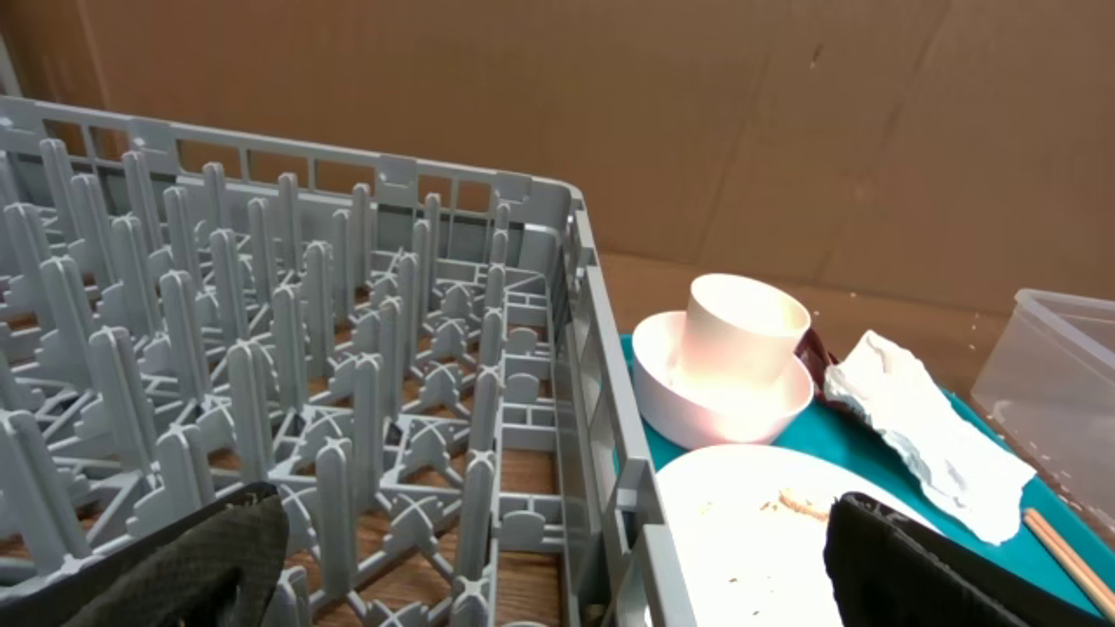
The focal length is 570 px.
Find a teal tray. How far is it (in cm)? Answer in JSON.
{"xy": [823, 436], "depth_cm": 39.5}
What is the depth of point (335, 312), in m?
0.402
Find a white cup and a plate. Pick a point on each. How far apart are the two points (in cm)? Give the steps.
White cup: pixel (744, 330), depth: about 32.6 cm
Plate: pixel (750, 542), depth: about 29.6 cm
Gap across the image: about 11.1 cm
Depth gap = 32.6 - 29.6 = 3.0 cm
Straight-line distance = sqrt(gap across the image^2 + depth gap^2) = sqrt(11.1^2 + 3.0^2) = 11.5 cm
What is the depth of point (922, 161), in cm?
57.0
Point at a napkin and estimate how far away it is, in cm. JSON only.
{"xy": [973, 478], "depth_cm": 35.2}
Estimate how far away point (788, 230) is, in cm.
60.9
